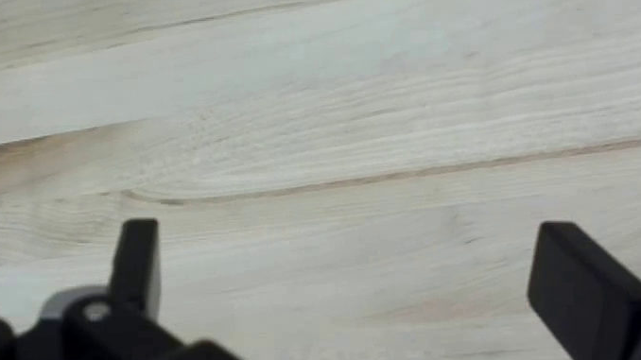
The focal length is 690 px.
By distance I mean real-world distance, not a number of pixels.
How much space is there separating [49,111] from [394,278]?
221 mm

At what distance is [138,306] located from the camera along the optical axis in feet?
0.397

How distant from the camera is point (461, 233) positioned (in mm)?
404

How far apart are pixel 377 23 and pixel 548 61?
0.271 ft

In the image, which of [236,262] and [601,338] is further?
[236,262]

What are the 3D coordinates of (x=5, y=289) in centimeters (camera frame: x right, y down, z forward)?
(-20.7, 7.3, 43.3)

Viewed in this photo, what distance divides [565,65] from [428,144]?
73 millimetres

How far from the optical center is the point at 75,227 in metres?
0.404

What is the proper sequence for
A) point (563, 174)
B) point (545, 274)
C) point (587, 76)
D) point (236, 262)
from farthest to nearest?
point (236, 262), point (563, 174), point (587, 76), point (545, 274)

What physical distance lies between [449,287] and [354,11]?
182mm

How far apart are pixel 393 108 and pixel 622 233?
0.147 meters

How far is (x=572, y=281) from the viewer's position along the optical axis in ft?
0.498

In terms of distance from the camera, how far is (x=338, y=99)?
0.357 m

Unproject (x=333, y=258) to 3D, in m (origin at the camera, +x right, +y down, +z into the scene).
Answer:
(0.007, 0.046, 0.415)

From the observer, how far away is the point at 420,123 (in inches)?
14.37

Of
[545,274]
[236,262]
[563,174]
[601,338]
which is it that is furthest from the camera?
[236,262]

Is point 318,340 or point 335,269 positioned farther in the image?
point 318,340

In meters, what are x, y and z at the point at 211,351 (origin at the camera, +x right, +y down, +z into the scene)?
(-0.015, 0.024, 0.095)

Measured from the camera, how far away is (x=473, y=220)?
39.9 cm

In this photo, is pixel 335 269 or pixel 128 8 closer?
pixel 128 8

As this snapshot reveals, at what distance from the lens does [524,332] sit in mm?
445

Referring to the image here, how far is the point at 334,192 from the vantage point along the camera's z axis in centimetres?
38.8

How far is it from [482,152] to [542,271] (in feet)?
0.696
